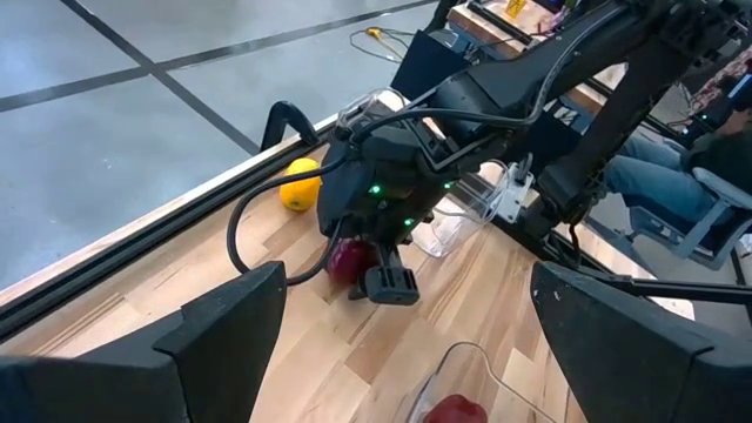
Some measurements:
Operator: What is the forward (approach-axis) distance from the jaw tips to the fruit at column 299, row 193? Give it in meters. No need to be exact.
Robot: 0.38 m
Operator: With respect to the gripper, is the fruit at column 299, row 193 located on the left or on the right?
Robot: left
